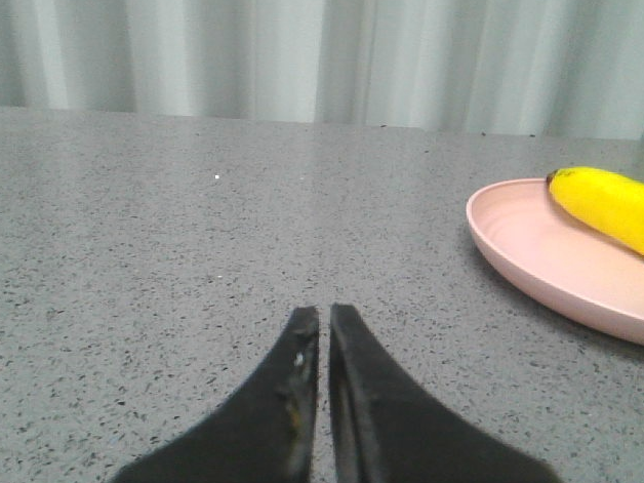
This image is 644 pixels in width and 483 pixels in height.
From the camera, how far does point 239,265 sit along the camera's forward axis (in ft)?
1.000

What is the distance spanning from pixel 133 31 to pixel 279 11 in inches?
6.91

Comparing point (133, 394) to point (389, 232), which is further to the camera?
point (389, 232)

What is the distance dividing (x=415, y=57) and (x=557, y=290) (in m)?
0.435

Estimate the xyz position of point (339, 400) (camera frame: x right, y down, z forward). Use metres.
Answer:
(0.003, 0.029, 0.094)

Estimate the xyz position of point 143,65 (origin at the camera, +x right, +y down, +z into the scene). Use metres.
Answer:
(-0.219, -0.216, 0.616)

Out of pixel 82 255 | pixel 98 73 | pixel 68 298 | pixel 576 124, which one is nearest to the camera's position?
pixel 68 298

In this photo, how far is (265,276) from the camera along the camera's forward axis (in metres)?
0.295

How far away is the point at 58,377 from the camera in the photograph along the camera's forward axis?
0.701 ft

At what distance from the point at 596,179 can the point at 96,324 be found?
329mm

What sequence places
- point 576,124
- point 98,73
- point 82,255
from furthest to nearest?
point 576,124
point 98,73
point 82,255

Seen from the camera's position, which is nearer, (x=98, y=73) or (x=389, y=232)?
(x=389, y=232)

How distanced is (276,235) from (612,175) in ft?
0.779

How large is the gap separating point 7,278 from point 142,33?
42.1 centimetres

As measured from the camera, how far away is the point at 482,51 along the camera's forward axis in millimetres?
625

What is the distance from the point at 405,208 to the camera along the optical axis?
0.398m

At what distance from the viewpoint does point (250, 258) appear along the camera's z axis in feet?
1.024

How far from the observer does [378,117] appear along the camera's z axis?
661 millimetres

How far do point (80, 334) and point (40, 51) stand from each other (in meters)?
0.488

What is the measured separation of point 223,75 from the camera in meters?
0.631

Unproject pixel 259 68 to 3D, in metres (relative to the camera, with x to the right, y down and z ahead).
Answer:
(-0.079, -0.221, 0.639)

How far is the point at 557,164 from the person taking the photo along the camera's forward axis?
0.534 meters

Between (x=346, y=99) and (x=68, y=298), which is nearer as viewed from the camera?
(x=68, y=298)
